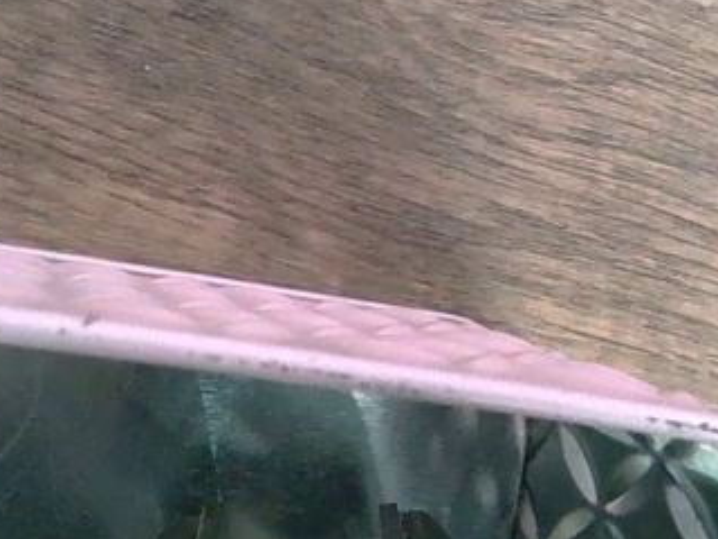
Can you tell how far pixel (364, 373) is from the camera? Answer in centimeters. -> about 5 cm
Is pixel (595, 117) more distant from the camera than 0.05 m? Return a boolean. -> true
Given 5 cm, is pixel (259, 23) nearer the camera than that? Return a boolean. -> false
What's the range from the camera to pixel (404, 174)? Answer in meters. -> about 0.11 m
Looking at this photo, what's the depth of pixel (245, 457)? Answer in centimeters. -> about 10 cm
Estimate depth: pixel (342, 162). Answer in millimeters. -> about 104 mm
